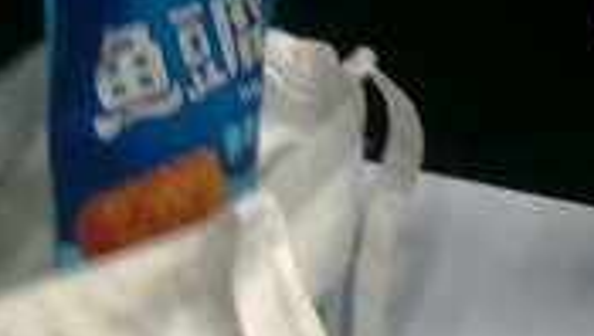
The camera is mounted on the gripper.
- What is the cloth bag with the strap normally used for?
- It is used for holding and carrying things.
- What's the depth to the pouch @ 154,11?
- 282 mm
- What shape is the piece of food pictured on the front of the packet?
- Rectangular
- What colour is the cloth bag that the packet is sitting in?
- White or cream
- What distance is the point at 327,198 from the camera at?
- 316 mm
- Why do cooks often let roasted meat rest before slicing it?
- Resting helps the meat keep more of its juices when it is cut.
